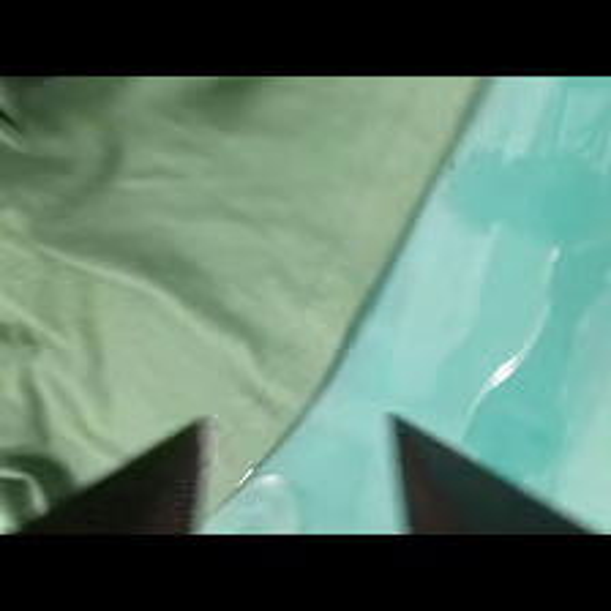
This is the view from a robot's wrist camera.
Tell me how far into the scene the surface at (72, 478) sits, measured from the camera. (Unit: millimetres)
Answer: 431 mm
Where along the depth axis is the surface at (590, 323), counting from the camera? (Unit: millimetres)
Answer: 284 mm
If you measured from the camera, would the surface at (238, 200) or the surface at (533, 162) be closer?
Answer: The surface at (533, 162)
Determine whether the surface at (405, 396) or the surface at (475, 192) is closer to the camera.
Answer: The surface at (475, 192)
Not the pixel distance, the real one: how far is the surface at (72, 478) from the surface at (475, 192)? (Unit: millimetres)
Answer: 317 mm
